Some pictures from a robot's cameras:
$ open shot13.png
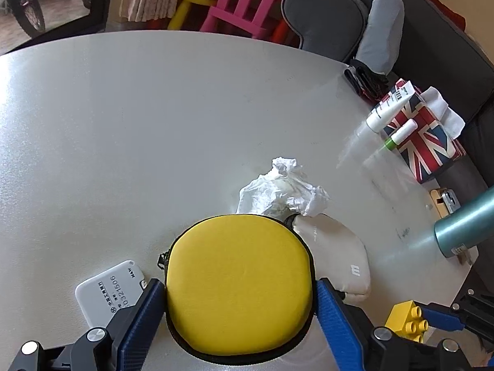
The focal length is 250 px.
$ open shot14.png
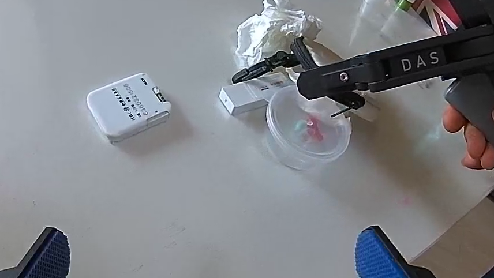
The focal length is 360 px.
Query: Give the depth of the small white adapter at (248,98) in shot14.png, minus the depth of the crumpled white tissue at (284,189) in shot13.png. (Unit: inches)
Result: 2.4 in
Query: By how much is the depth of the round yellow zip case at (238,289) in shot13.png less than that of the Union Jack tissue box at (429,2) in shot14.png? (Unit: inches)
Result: 12.7 in
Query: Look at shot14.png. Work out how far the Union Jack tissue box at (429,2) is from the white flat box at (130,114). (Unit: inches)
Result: About 18.4 in
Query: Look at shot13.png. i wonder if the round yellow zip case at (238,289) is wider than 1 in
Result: Yes
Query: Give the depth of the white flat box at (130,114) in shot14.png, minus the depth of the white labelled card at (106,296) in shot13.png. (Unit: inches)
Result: 3.3 in
